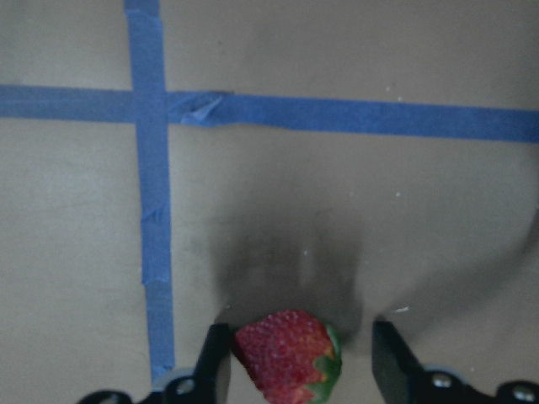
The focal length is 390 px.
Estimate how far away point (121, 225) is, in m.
0.134
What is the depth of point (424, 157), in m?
0.124
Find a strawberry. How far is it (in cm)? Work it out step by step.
Location: (289, 353)
Edges: (237, 357), (339, 357)
Apparent span = 339 - 237 = 102 px
True span ≈ 3.5 cm
Distance from the camera = focal length * true span / apparent span = 390 * 3.5 / 102 = 13.4 cm
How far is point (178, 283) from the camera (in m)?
0.142
